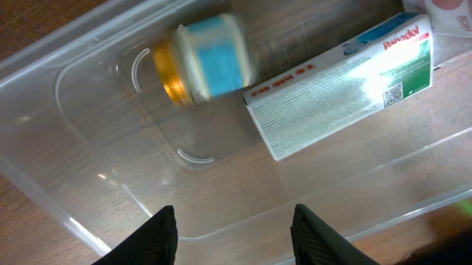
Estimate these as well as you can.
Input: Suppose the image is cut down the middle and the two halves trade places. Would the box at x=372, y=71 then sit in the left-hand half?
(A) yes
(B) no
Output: A
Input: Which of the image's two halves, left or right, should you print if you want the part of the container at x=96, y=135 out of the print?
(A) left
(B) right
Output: B
